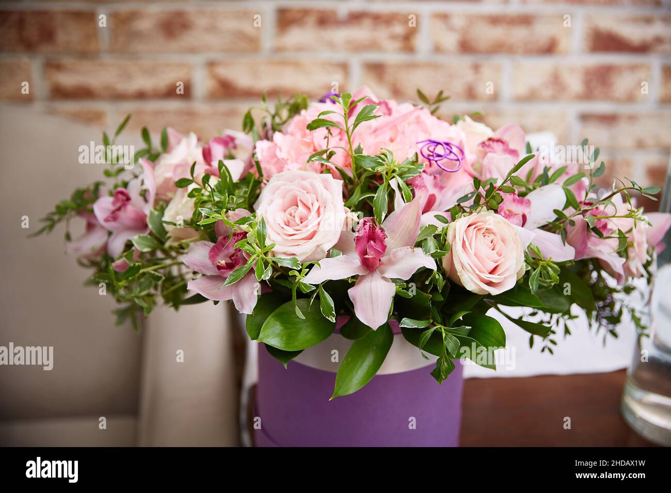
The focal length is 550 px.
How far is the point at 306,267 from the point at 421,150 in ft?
0.43

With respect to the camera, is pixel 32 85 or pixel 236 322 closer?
pixel 236 322

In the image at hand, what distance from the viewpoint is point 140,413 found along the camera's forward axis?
2.20ft

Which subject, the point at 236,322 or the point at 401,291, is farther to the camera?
the point at 236,322

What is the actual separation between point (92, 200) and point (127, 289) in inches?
3.9

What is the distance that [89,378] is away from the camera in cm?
84

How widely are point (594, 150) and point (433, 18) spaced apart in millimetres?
789

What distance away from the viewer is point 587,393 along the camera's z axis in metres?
0.66

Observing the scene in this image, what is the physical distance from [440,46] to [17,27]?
847mm

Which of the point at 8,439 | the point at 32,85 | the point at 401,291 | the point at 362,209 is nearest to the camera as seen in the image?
the point at 401,291

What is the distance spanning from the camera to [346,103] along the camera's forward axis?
0.40 metres

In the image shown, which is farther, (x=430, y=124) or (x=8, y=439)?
(x=8, y=439)

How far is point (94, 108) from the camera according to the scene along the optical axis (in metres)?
1.13

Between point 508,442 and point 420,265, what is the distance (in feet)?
1.07

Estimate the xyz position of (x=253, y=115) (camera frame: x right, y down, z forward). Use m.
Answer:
(-0.18, -0.28, 1.19)

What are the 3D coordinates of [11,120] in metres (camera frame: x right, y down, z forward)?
(-0.53, -0.20, 0.89)

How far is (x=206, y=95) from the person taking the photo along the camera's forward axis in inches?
45.0

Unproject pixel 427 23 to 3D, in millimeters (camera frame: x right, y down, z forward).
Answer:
(192, -466, 1150)

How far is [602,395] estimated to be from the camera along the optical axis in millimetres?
656

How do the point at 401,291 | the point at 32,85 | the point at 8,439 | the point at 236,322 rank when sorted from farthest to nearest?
the point at 32,85 → the point at 236,322 → the point at 8,439 → the point at 401,291

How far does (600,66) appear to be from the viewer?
122 cm

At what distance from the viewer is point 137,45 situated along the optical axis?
43.3 inches

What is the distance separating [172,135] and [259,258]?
236 mm
